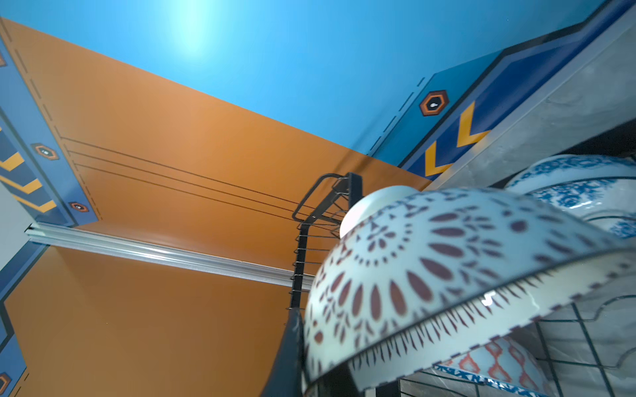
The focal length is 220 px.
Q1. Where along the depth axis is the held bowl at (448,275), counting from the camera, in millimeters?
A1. 48 millimeters.

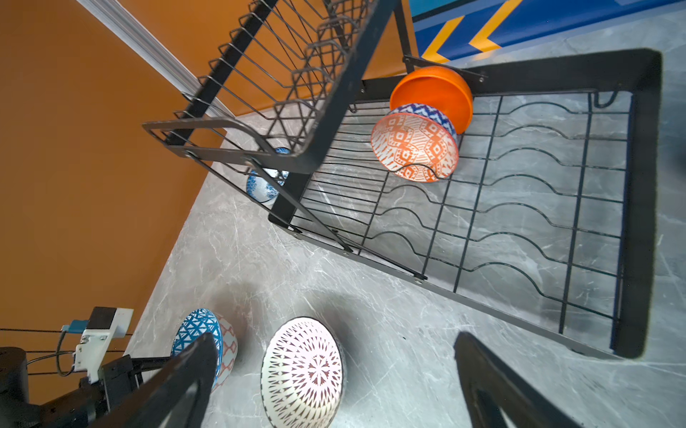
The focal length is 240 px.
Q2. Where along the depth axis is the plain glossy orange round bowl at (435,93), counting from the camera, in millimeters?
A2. 332 millimeters.

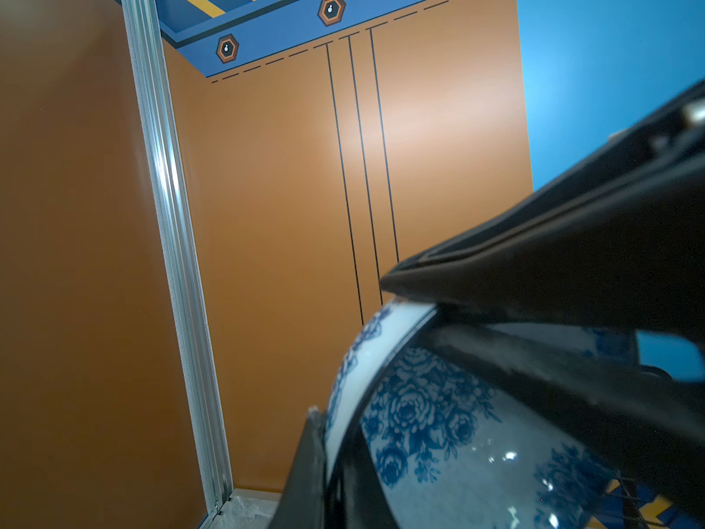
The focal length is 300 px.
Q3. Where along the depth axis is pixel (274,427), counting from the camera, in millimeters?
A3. 584 millimeters.

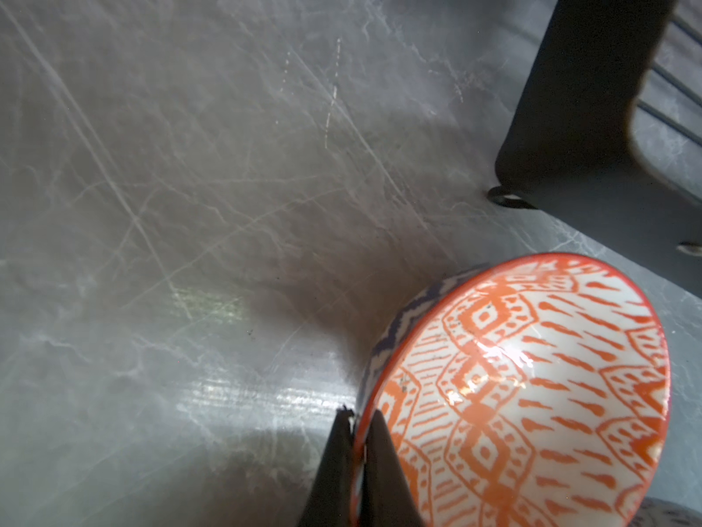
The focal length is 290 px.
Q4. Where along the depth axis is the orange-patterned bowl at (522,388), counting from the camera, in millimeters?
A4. 127 millimeters.

